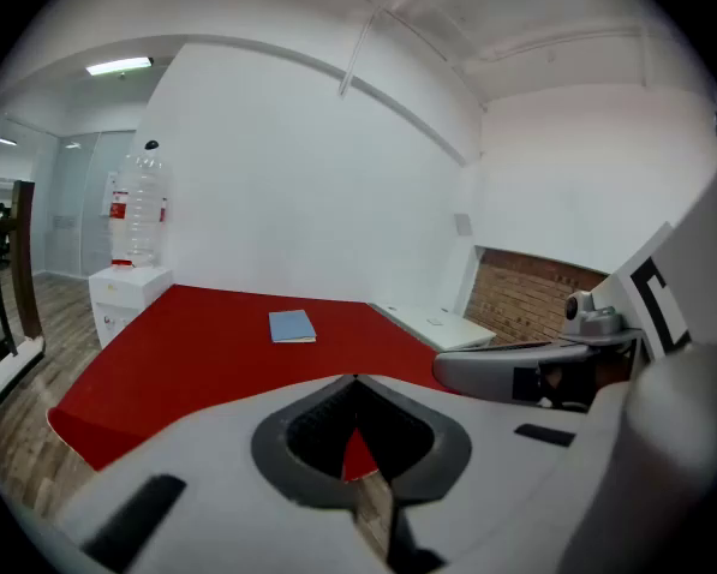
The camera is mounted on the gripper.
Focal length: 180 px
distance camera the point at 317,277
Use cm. 106.3
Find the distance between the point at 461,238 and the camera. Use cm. 161.6
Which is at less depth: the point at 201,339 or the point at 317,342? point at 201,339
